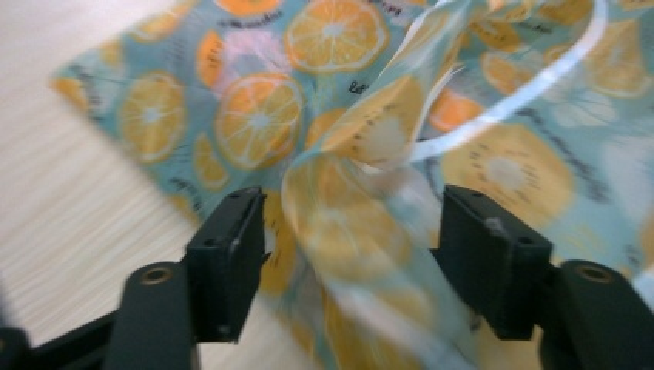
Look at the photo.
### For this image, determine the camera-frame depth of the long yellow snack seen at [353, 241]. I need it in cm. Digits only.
Long yellow snack not found.

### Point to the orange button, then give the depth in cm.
Orange button not visible.

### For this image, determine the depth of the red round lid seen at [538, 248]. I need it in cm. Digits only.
Red round lid not found.

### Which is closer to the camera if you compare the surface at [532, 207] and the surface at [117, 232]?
surface at [532, 207]

